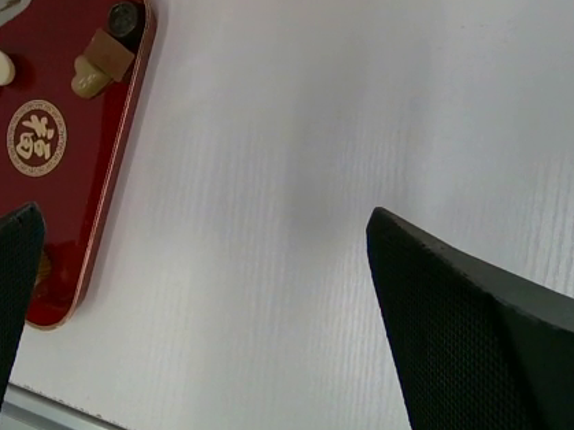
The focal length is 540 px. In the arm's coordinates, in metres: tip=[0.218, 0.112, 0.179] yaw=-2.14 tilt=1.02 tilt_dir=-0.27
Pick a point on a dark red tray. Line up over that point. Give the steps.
Dark red tray: at (48, 36)
Where the gripper would land: (334, 207)
Offset right in the image: about -0.205 m
Offset up in the image: about 0.120 m
Image right, in the arm's axes = (cos(yaw), sin(yaw)) = (cos(-2.14), sin(-2.14)) = (-0.539, -0.842)
Image up, in the arm's axes = (-sin(yaw), cos(yaw)) = (0.842, -0.539)
Move = offset right * image right + offset up * image up = -0.205 * (-0.539, -0.842) + 0.120 * (0.842, -0.539) = (0.212, 0.108) m
Target = tip + move = (0.218, 0.112) + (0.212, 0.108) = (0.430, 0.220) m
Length of the move = sqrt(0.212^2 + 0.108^2) = 0.238 m
Lined up to begin with (within 0.02 m)? 0.238 >= 0.02, so no
